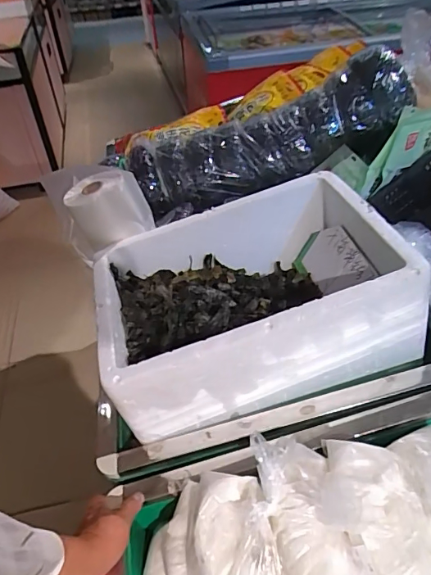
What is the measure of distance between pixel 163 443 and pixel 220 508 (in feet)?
0.517

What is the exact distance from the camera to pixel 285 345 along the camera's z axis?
0.606 metres

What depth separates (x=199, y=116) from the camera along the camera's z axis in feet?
4.873

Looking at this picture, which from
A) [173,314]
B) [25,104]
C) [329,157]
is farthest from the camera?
[25,104]

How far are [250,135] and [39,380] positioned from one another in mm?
1206

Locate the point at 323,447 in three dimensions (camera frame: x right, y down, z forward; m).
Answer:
(0.140, 0.208, 0.595)

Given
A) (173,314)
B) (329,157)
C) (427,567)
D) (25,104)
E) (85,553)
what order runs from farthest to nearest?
(25,104), (329,157), (173,314), (85,553), (427,567)

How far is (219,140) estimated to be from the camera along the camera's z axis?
3.538 feet

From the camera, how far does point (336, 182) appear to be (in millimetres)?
822

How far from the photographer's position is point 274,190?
82.9cm

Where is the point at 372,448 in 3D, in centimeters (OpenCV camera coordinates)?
(18.7, 19.2, 54.8)

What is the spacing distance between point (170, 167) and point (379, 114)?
504 millimetres

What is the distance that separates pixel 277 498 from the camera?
0.510 m

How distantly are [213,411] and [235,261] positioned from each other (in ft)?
1.053

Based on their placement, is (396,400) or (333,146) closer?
(396,400)

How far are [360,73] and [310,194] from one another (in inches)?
17.18

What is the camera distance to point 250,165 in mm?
1077

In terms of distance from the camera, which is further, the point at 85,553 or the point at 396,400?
the point at 396,400

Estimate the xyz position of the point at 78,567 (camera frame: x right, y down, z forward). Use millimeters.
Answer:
(-146, 297, 487)

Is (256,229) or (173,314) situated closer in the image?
(173,314)

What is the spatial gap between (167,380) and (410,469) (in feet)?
0.990

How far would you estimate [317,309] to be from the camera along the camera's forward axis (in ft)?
1.943

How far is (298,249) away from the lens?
88.6cm
